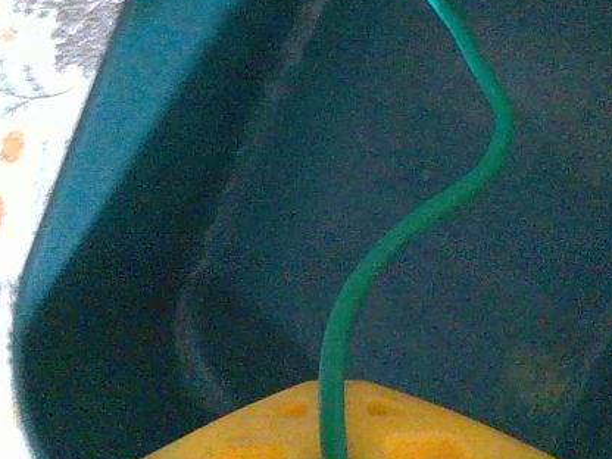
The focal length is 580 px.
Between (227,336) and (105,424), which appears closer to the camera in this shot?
(105,424)

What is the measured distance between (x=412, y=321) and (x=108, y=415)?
0.100 metres

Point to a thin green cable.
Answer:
(445, 206)

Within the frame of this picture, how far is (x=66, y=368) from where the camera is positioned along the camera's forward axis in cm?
18.5

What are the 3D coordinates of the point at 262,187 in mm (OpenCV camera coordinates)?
(-16, -16, 211)

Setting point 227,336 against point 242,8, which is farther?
point 227,336

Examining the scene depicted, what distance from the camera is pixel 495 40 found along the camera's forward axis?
6.70 inches

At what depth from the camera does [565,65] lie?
159 mm

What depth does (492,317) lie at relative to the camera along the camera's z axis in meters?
0.165

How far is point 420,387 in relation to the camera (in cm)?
17.5

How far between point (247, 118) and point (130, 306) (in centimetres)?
7.9

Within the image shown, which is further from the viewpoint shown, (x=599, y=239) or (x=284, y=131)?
(x=284, y=131)

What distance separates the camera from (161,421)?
0.645 ft

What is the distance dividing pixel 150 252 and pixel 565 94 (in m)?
0.144

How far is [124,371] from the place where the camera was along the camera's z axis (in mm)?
200

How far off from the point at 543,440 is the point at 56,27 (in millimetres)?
290

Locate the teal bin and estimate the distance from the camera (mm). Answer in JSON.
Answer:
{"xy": [119, 177], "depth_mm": 185}

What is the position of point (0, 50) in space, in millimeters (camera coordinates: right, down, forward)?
(-172, -101, 321)

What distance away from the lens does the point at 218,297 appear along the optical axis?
8.57 inches
